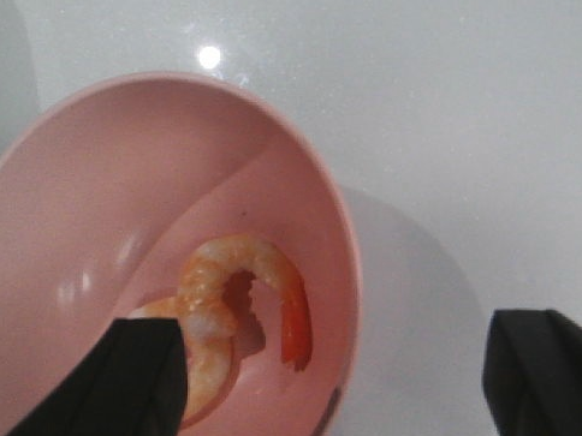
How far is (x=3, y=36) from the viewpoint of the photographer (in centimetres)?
27.6

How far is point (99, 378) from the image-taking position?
0.084m

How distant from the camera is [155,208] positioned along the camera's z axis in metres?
0.220

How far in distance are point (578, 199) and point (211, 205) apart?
0.420 ft

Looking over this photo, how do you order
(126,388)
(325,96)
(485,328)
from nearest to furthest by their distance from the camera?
(126,388) < (485,328) < (325,96)

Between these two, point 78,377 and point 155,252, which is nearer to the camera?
point 78,377

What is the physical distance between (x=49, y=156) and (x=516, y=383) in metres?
0.160

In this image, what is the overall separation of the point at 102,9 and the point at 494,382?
0.756ft

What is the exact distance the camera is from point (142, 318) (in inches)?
3.90

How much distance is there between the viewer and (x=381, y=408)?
0.210 metres

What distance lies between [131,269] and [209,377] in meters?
0.051

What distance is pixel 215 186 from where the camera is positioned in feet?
0.694

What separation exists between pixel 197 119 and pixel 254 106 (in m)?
0.025

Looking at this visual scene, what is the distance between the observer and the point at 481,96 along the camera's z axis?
0.209m

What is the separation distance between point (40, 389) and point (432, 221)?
14.4 centimetres

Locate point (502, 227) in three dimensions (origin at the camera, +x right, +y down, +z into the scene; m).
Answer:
(0.073, 0.003, 0.203)

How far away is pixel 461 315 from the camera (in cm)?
20.4

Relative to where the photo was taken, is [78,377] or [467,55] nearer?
[78,377]

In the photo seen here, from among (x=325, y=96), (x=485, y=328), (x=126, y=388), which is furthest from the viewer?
(x=325, y=96)

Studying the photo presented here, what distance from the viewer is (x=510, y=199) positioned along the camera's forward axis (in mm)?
203

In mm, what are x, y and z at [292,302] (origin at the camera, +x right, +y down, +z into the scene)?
(1, 29, 205)

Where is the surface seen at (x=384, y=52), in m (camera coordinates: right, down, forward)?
(0.035, -0.063, 0.221)
